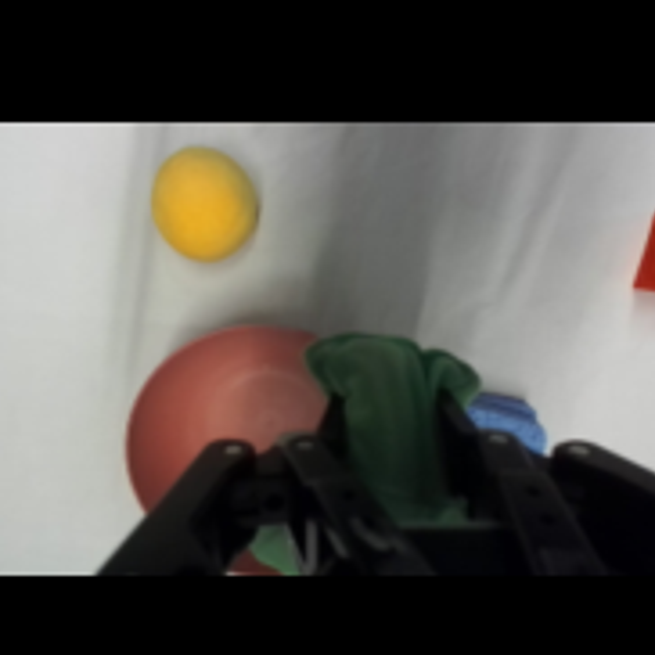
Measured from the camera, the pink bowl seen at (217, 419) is 12.8 inches away.
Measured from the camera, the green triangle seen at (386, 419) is 5.7 inches away.
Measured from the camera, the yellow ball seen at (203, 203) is 9.8 inches away.
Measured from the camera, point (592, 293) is 12.9 inches away.
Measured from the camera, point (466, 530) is 3.3 inches away.
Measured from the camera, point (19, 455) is 13.0 inches away.
